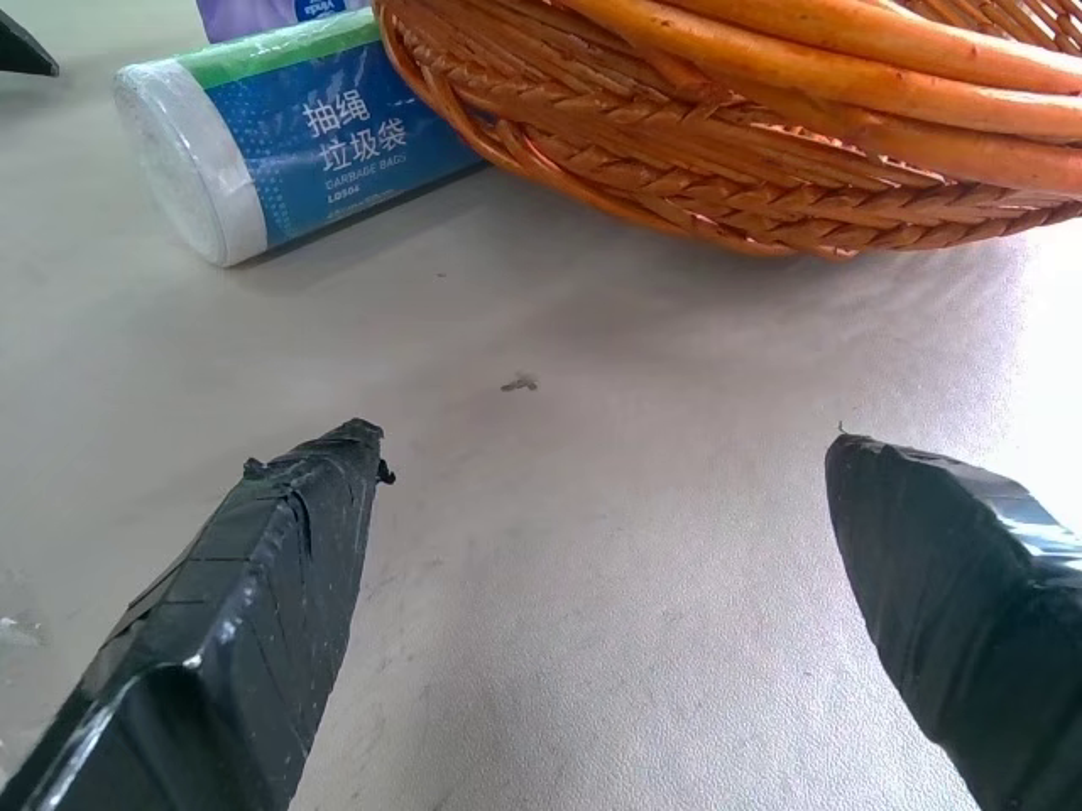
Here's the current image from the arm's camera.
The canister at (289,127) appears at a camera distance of 17.6 cm.
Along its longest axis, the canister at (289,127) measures 7.9 cm.
